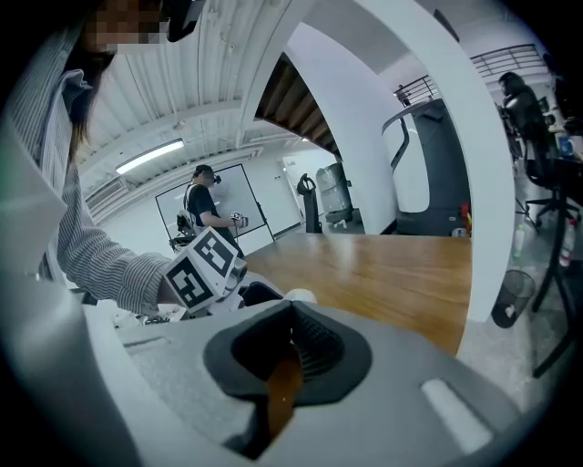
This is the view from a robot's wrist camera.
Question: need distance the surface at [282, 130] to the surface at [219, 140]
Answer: 1.51 m.

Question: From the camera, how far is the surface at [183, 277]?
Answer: 0.13 m.

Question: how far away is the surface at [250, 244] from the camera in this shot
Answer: 3.12 m.

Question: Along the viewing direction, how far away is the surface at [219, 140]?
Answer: 2.42 m.

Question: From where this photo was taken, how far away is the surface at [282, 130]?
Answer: 2.92 m.

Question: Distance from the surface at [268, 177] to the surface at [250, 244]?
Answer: 1.85 m.

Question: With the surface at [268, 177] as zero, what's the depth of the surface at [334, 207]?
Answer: -1.11 m.

